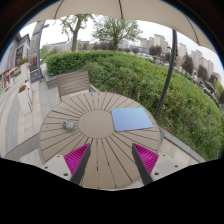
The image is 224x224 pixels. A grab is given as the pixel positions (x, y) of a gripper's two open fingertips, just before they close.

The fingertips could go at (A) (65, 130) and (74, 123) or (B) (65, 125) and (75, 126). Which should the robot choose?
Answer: A

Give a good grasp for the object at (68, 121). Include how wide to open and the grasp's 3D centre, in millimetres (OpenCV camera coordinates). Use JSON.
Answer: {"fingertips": [[65, 129], [72, 121]], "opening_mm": 74, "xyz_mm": [-263, 84, 485]}

